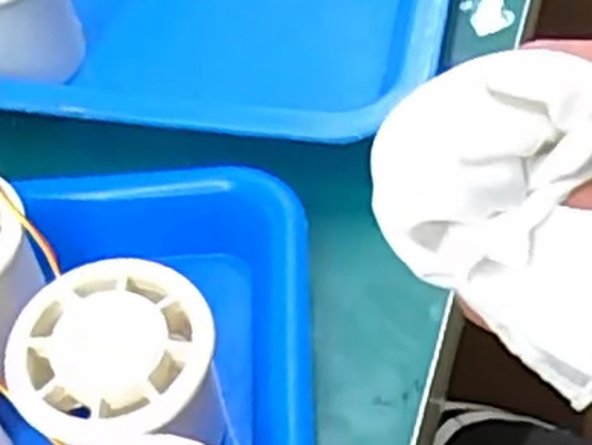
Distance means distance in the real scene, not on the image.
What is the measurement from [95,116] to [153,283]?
0.102 m

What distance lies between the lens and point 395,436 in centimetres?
32.1

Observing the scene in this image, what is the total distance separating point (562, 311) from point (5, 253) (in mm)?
177

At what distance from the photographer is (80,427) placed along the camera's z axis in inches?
10.64

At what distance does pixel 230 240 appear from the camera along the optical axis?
36.0cm

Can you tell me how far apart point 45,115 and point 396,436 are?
0.578ft

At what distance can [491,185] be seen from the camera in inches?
7.74

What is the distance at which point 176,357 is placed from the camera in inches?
11.26

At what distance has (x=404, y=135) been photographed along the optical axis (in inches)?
8.06

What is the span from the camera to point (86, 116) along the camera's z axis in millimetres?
378

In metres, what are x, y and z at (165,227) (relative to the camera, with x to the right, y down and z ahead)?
(-0.046, 0.002, 0.360)

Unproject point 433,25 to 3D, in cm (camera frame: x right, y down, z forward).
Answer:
(5.3, -7.6, 38.5)

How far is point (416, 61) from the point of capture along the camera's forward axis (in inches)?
14.82

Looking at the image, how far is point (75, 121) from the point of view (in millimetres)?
382

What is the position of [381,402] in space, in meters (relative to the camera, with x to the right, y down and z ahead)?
(0.028, 0.059, 0.328)

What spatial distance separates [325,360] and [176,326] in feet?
0.216
